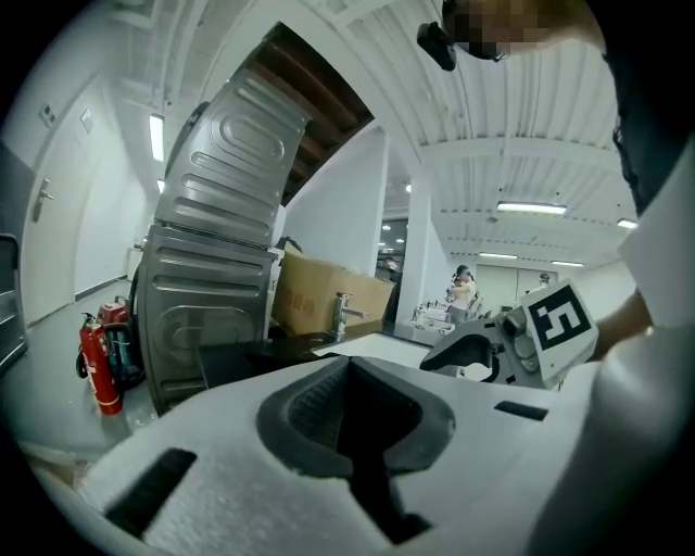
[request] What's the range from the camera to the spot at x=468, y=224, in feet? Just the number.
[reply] 10.7
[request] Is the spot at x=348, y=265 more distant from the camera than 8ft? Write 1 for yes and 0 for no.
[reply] 0
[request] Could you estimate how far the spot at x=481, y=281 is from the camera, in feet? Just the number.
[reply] 13.7
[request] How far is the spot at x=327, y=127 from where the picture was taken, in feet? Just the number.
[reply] 4.4
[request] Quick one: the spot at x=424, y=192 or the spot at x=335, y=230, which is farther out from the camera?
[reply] spot at x=424, y=192
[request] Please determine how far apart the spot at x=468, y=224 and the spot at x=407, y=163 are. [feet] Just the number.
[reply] 8.5
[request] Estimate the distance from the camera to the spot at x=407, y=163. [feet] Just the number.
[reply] 5.8
